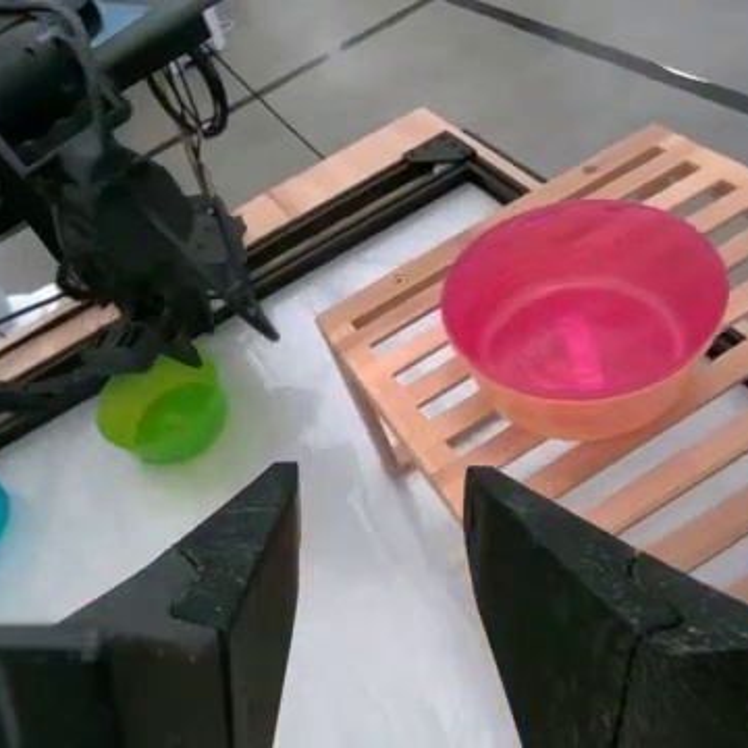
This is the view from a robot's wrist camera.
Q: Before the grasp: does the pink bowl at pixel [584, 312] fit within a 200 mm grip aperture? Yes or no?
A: yes
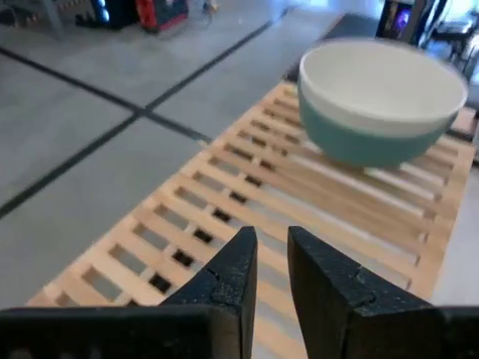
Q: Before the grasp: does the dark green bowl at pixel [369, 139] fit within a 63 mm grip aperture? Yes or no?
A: no
